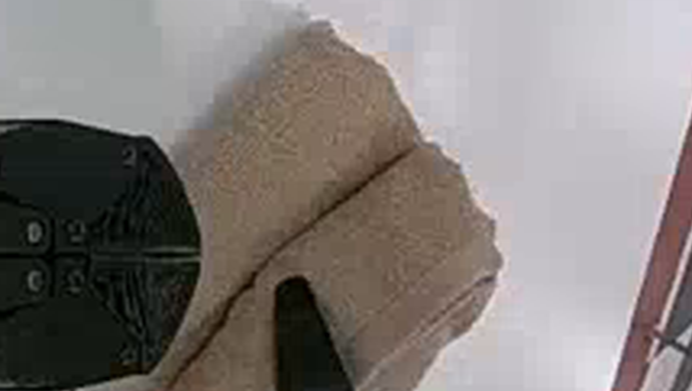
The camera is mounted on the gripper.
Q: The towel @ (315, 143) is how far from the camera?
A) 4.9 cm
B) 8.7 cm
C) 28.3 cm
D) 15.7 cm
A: C
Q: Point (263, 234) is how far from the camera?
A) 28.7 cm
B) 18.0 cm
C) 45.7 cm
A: A
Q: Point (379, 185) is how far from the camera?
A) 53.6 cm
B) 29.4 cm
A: B
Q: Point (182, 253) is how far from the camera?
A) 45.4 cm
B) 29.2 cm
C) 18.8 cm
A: C
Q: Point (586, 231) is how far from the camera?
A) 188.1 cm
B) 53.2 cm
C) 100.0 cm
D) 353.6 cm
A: B
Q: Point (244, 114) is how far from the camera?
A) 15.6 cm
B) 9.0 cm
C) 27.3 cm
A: C
